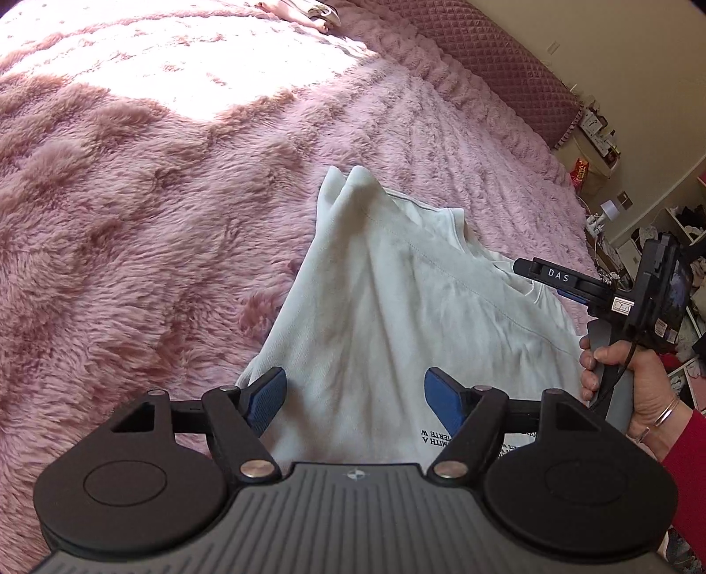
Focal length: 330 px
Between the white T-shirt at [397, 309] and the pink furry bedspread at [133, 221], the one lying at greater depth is the white T-shirt.
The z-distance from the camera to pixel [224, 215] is twenty-two centimetres.
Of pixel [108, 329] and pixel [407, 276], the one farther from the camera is pixel [407, 276].
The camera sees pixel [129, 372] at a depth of thirteen centimetres.
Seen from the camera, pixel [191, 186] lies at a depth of twenty-two centimetres.
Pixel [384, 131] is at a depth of fifty centimetres.
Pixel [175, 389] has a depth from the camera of fourteen centimetres.
